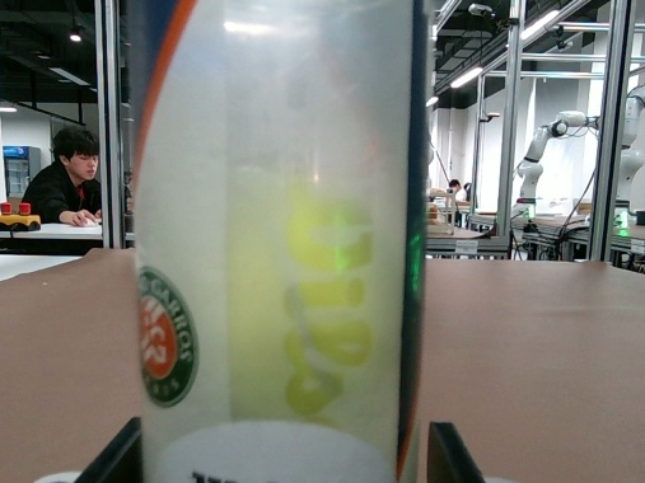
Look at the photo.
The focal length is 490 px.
What depth does the camera see point x=367, y=273 at in centimetres? A rough figure will do. Say it as you would aloud.
Ten centimetres

dist the can at x=281, y=272 to point x=230, y=353 in centimetres? A rough figure will do. Say it as you would aloud. Not visible? Then just say "skip".
Two centimetres

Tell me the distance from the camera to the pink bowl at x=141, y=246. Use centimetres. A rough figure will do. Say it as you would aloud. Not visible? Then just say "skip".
skip

